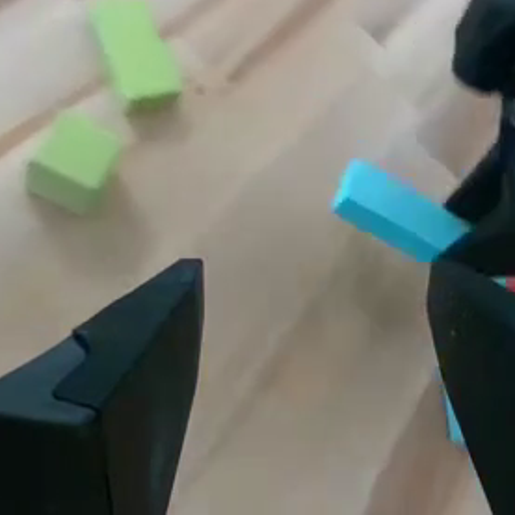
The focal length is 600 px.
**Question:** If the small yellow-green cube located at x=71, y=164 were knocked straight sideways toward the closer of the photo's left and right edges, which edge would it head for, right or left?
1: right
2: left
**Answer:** 2

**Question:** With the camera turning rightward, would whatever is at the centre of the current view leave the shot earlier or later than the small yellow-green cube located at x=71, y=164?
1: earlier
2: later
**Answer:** 2

